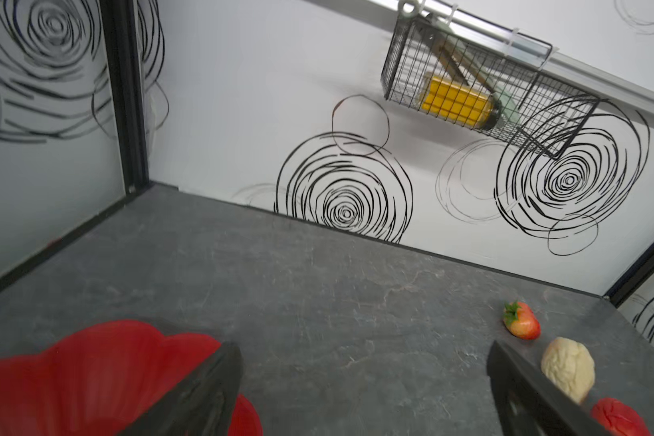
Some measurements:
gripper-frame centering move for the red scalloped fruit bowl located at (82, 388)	left: 26 cm and down: 17 cm
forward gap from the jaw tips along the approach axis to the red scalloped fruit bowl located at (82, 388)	9 cm
